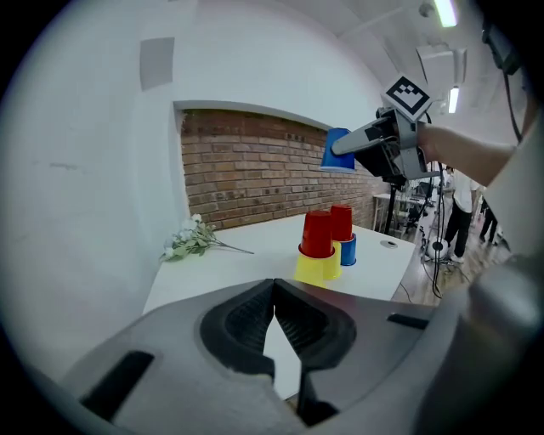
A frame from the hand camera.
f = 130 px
Length of the straight line joining the surface at (184, 137) and the surface at (324, 124)?
A. 183.4 centimeters B. 340.0 centimeters C. 630.1 centimeters D. 99.0 centimeters
Answer: D
The surface at (311, 219) — depth?
A. 21.9 centimeters B. 46.4 centimeters C. 207.7 centimeters D. 98.2 centimeters
Answer: A
How much farther off is the surface at (324, 124) than the surface at (184, 137)?
A. 55.1 centimeters B. 7.0 centimeters C. 13.9 centimeters D. 27.7 centimeters
Answer: D
Say the depth of the surface at (186, 114).
A. 53.8 centimeters B. 100.1 centimeters C. 346.1 centimeters D. 186.1 centimeters
Answer: A
What distance separates the surface at (299, 154) from the camera?
A. 134.5 centimeters B. 48.0 centimeters C. 95.4 centimeters D. 67.7 centimeters
Answer: C
Depth reading at the surface at (348, 121)?
A. 96.7 centimeters B. 197.1 centimeters C. 47.5 centimeters
Answer: A
